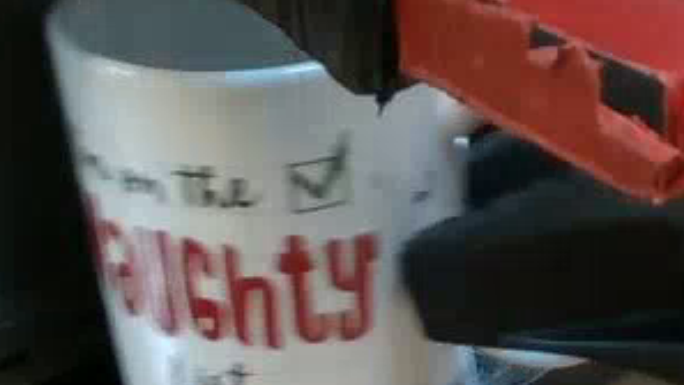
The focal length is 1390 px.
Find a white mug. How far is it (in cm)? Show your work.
Location: (254, 194)
Edges: (93, 241), (458, 162)
Size in the image = sqrt((458 - 93)^2 + (241 - 162)^2) = 373 px
Real size ≈ 7.6 cm
Distance = focal length * real size / size in the image = 1390 * 7.6 / 373 = 28.3 cm
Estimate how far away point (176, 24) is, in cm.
28.0
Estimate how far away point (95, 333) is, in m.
0.350
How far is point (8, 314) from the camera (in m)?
0.352
